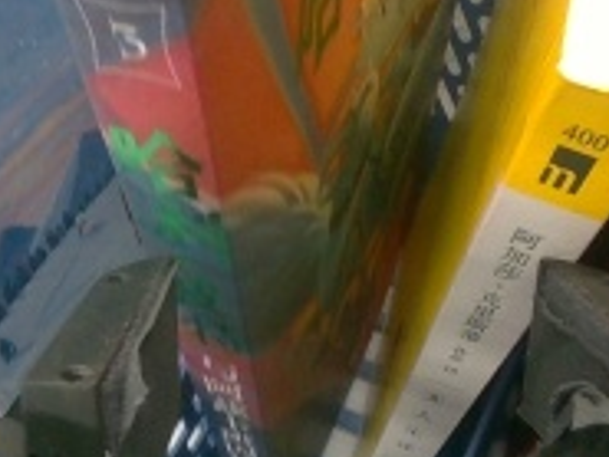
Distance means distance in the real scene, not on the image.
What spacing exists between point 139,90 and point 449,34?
0.651ft

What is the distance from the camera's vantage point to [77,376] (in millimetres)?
71

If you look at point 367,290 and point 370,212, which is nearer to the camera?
point 370,212

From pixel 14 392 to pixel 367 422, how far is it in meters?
0.123

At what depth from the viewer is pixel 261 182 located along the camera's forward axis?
0.111 meters

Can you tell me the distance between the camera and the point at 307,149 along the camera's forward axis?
5.06 inches

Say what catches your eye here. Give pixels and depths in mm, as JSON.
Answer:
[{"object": "orange-spined book", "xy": [317, 64], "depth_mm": 118}, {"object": "yellow book", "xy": [515, 195], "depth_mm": 88}]

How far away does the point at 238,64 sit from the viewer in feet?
0.288

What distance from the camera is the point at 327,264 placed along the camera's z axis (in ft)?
0.575

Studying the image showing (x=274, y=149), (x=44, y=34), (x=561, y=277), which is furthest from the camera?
(x=44, y=34)

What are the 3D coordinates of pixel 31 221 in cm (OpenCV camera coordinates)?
(-7.9, -0.2, 20.4)

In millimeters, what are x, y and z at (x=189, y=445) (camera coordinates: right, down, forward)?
(-38, 72, 235)

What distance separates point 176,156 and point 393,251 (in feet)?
0.649

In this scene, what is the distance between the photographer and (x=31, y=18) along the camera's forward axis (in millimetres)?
178

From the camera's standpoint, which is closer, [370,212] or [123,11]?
[123,11]

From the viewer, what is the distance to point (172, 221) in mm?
86

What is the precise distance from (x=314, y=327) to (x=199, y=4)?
127mm

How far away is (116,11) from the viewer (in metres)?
0.062
